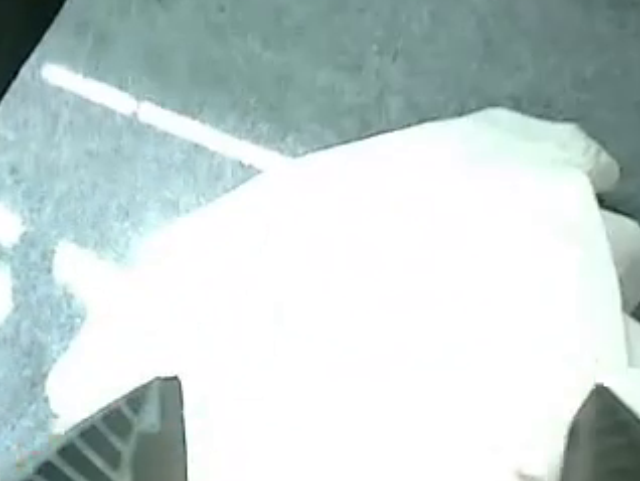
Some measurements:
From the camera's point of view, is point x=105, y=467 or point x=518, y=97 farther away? Point x=518, y=97
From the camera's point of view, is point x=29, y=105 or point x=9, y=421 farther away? Point x=29, y=105
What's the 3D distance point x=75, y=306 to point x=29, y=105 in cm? Approximately 11.4 centimeters
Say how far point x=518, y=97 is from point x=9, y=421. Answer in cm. Approximately 25.9 centimeters
